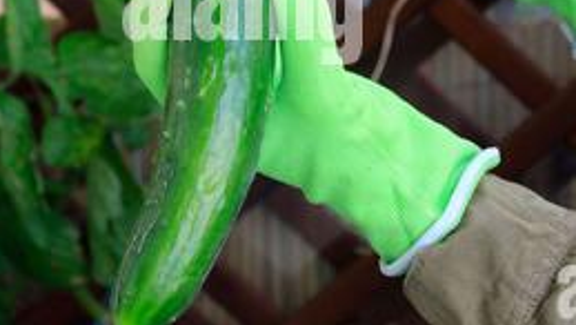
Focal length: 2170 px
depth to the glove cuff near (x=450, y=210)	105.2cm
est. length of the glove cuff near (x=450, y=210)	8.0cm
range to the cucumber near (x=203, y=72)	100.7cm
